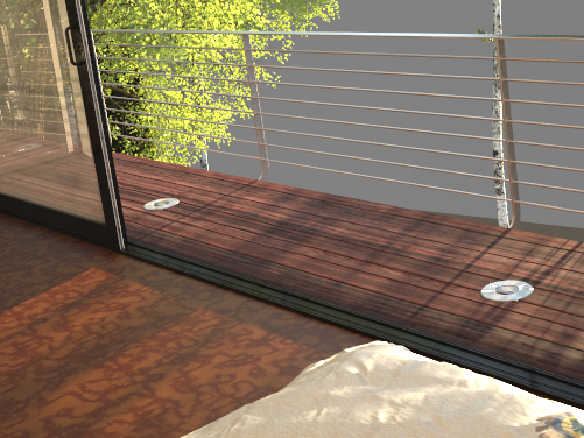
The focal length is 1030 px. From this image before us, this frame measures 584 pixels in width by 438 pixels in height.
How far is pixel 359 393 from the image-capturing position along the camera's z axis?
1.66 meters

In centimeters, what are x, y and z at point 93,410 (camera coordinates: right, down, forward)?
(-58, 56, 312)

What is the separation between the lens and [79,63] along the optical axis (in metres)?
4.29

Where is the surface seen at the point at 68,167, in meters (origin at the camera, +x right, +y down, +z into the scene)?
(-1.01, -0.24, 4.70)

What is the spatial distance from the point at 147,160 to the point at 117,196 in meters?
1.61

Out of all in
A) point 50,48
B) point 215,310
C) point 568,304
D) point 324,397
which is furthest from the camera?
point 50,48

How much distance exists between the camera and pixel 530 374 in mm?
2907

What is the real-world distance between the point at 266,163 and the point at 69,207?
1.08m

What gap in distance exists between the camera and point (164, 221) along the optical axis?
4.85m

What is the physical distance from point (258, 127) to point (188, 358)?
215 cm

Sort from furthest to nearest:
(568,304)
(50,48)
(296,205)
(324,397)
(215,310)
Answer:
(296,205), (50,48), (215,310), (568,304), (324,397)

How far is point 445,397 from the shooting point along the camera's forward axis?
161 centimetres

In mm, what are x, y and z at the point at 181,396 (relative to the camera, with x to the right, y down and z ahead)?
(-325, 518, 3119)

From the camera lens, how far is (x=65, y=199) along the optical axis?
482 centimetres

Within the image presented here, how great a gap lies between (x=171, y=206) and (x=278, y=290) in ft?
4.69

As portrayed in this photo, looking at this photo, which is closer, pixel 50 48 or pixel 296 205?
pixel 50 48

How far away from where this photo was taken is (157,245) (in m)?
4.52

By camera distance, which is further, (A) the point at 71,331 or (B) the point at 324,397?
(A) the point at 71,331

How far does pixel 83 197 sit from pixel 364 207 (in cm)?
126

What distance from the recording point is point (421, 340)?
10.6ft

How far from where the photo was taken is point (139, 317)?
3771mm

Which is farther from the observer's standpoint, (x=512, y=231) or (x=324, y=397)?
(x=512, y=231)

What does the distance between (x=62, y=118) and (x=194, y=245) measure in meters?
0.84
